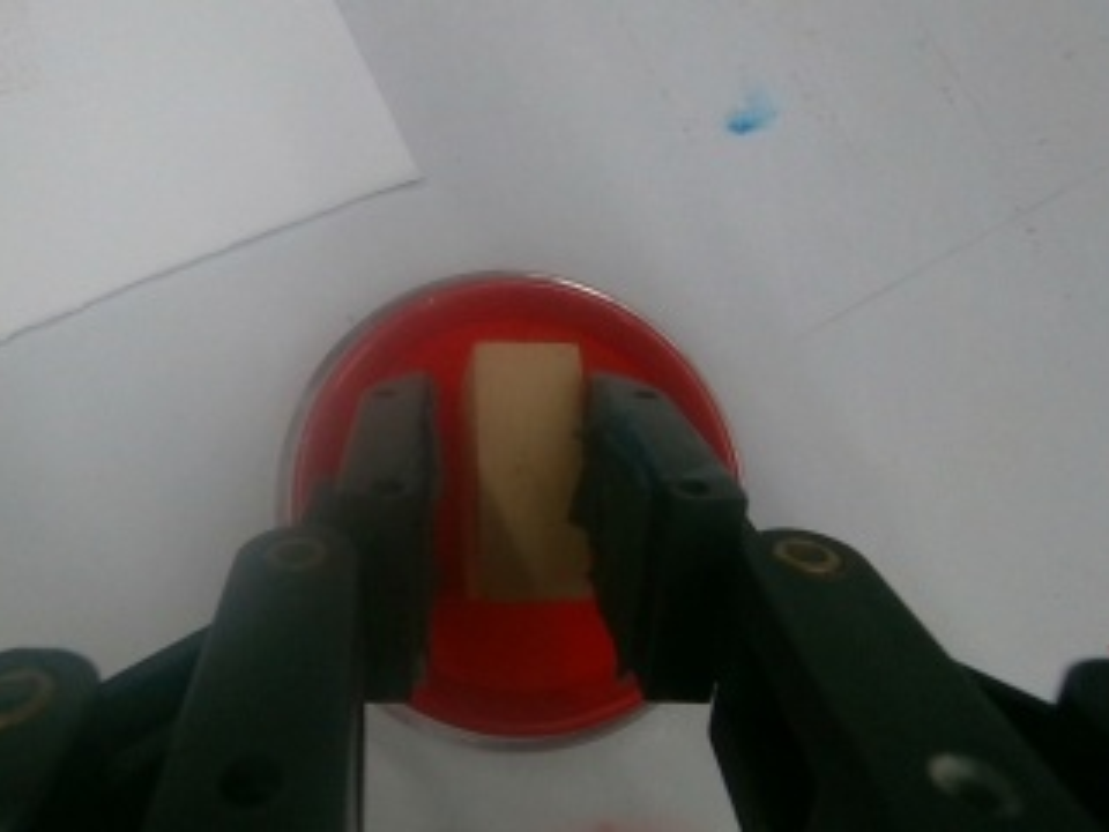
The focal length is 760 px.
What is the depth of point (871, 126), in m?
0.165
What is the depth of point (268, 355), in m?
0.138
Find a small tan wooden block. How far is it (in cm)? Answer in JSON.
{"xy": [525, 379], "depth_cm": 10.0}
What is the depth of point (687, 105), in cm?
16.0
